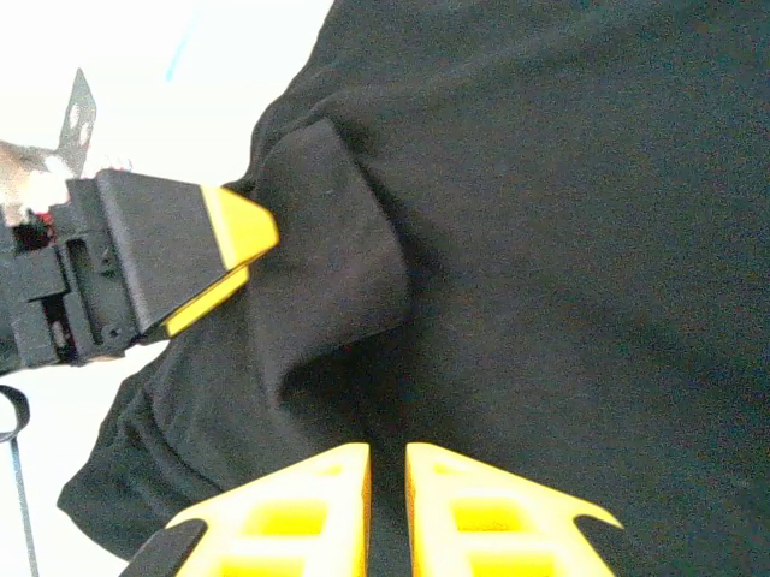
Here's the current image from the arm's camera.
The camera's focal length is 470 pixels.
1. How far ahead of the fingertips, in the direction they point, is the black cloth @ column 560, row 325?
That'd be 6 centimetres.
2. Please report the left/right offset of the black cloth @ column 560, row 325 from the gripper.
Roughly 6 centimetres right.
